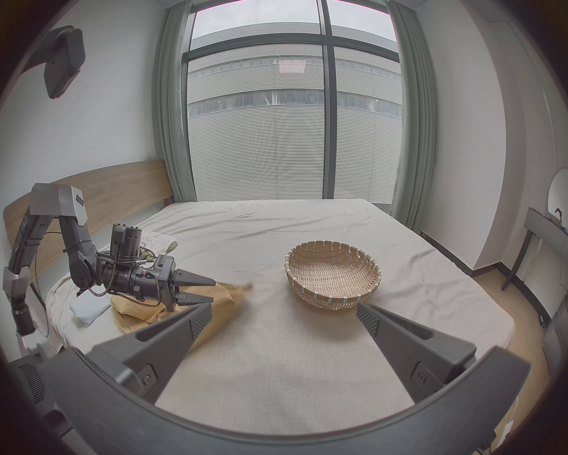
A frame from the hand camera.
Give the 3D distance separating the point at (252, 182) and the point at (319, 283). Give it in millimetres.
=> roughly 1251 millimetres
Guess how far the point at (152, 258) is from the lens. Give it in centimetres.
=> roughly 55.5 centimetres
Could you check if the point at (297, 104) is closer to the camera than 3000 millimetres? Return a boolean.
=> true
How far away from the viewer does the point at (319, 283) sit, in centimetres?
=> roughly 45.4 centimetres
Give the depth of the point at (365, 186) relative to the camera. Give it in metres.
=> roughly 1.355 metres
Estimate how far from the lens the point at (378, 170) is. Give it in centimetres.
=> roughly 127.9 centimetres
